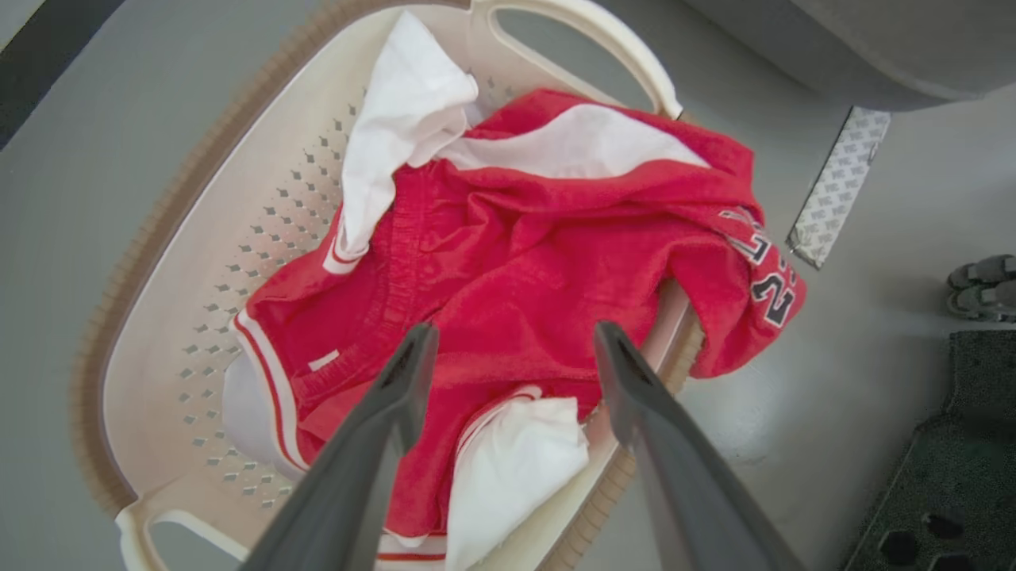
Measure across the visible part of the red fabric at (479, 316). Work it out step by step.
True size ≈ 28.0 cm
Edge pixels: (297, 418), (751, 167)
Apparent size = √((751 − 297)² + (418 − 167)²) = 519 px
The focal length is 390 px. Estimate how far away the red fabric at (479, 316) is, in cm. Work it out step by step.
Distance from the camera = focal length × true size ÷ apparent size = 390 × 28.0 ÷ 519 = 21.0 cm
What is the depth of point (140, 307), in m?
0.18
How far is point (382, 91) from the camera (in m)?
0.20
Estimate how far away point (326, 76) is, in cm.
20.7
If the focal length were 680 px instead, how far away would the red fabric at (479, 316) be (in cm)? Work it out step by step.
Distance from the camera = focal length × true size ÷ apparent size = 680 × 28.0 ÷ 519 = 36.7 cm
